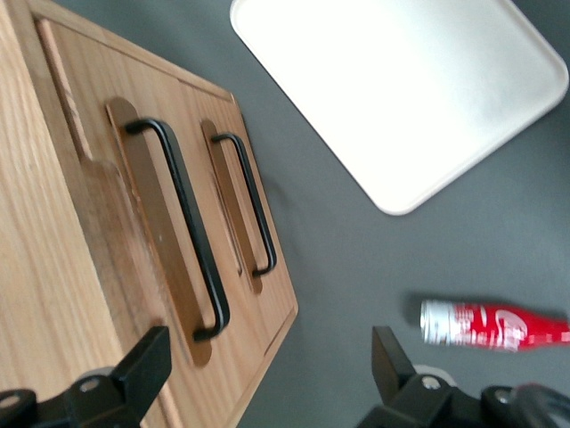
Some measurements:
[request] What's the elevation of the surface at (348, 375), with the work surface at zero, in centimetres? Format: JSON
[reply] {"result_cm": 0.0}
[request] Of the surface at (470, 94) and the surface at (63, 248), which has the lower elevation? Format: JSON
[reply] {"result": "surface at (470, 94)"}
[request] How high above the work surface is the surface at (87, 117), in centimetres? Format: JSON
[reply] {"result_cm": 31.0}
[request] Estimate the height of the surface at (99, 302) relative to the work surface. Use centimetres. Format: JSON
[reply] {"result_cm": 34.0}
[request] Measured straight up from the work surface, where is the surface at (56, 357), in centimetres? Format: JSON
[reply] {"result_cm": 33.6}
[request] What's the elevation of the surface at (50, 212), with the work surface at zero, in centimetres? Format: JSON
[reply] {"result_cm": 33.9}
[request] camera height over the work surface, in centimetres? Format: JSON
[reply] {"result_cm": 49.0}
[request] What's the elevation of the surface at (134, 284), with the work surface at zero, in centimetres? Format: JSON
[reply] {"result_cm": 31.5}
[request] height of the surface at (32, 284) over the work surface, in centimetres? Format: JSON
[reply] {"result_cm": 33.6}
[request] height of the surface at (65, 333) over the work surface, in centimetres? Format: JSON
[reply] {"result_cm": 33.7}
